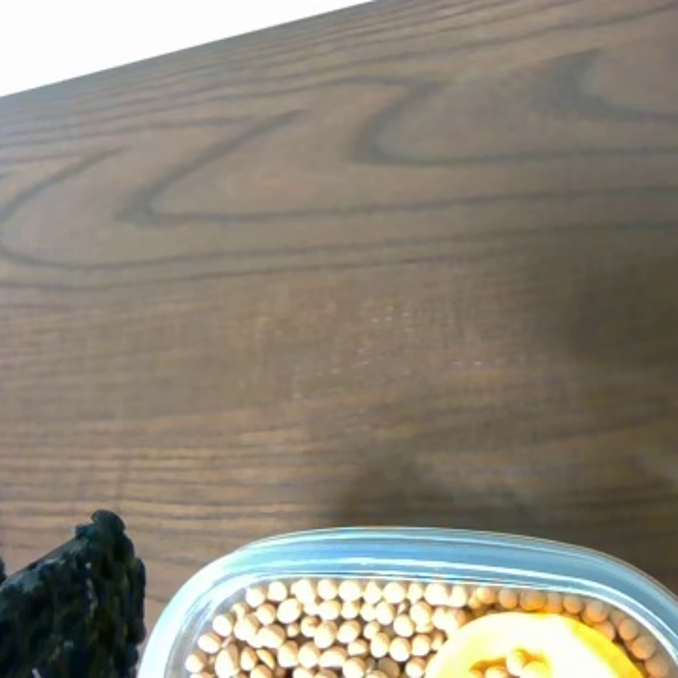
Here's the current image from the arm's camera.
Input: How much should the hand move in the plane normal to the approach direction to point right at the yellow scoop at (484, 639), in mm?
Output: Right by 19 mm; down by 78 mm
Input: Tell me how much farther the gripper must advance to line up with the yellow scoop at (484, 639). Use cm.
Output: 4.9 cm
